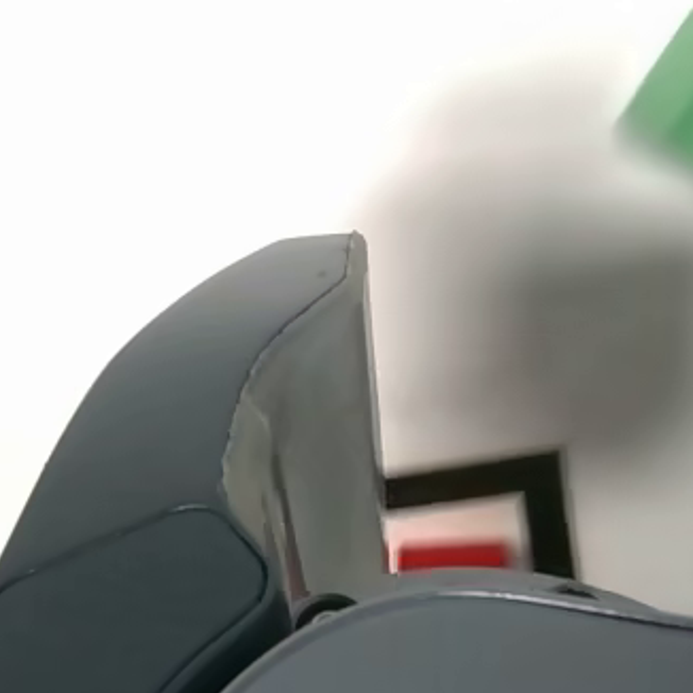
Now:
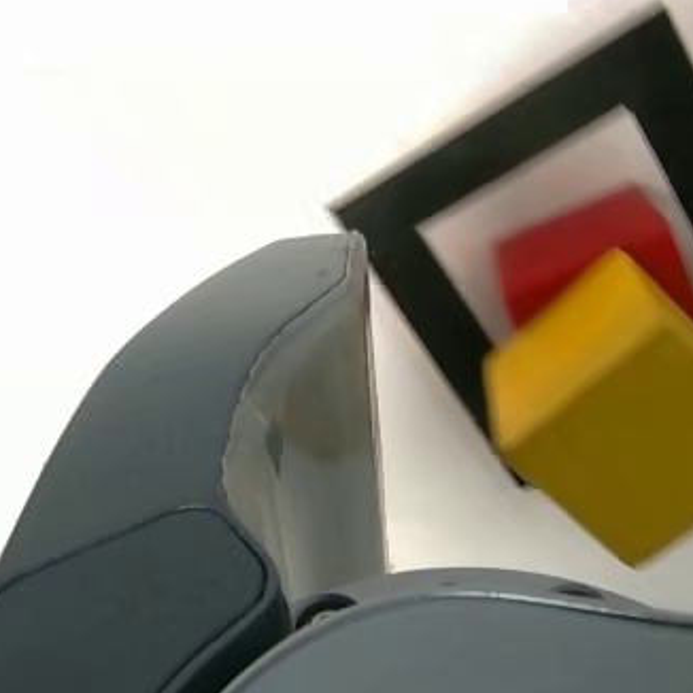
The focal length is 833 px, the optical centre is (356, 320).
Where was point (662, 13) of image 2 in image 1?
[558, 458]
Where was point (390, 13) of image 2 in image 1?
[386, 396]
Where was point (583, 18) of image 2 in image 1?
[509, 443]
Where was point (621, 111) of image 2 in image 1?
[512, 502]
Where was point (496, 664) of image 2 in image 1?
on the gripper
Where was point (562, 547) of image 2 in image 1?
out of view
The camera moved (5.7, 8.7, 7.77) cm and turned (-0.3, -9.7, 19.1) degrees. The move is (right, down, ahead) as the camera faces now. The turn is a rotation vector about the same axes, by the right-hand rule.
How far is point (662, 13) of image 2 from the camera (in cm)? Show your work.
In image 1: (558, 458)
Lens distortion: small
With the camera's turn undone = (558, 458) rotated by (0.3, 9.7, -19.1) degrees = (749, 360)
Disparity in y = 360 − 13 = 347 px
Pixels from centre = 360 − 320 = 40 px
Depth = (focal length × move down − pixels from centre × move ahead) / disparity = (833 × 8.7 − 40 × 7.77) / 347 = (7247.1 − 310.8) / 347 = 6936.3 / 347 = 20.0 cm
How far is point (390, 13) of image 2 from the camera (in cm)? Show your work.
In image 1: (386, 396)
Lens distortion: small
With the camera's turn undone = (386, 396) rotated by (0.3, 9.7, -19.1) degrees = (550, 355)
Disparity in y = 355 − 13 = 342 px
Pixels from centre = 355 − 320 = 35 px
Depth = (focal length × move down − pixels from centre × move ahead) / disparity = (833 × 8.7 − 35 × 7.77) / 342 = (7247.1 − 271.95) / 342 = 6975.15 / 342 = 20.4 cm
